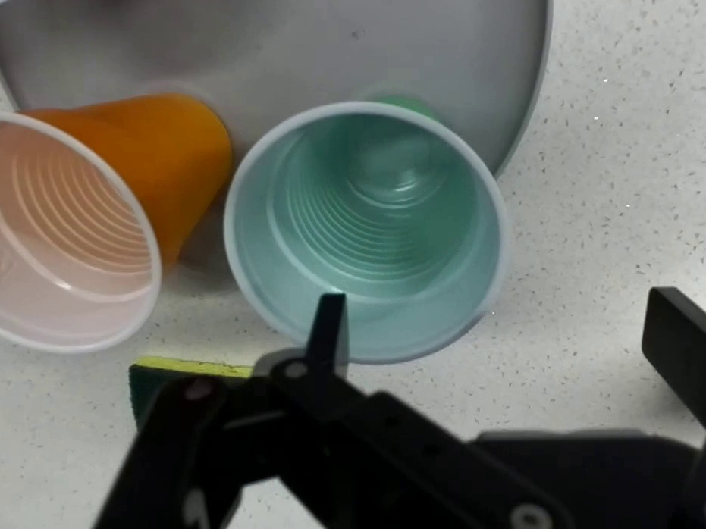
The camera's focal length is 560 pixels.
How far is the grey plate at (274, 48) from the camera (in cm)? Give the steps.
True size: about 26.9 cm
Edges: (3, 78), (541, 78)
Size in pixels = 541 - 3 = 538 px
Distance = focal length * true size / size in pixels = 560 * 26.9 / 538 = 28.0 cm
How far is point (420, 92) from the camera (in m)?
0.272
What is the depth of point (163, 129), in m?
0.222
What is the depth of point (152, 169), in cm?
19.6
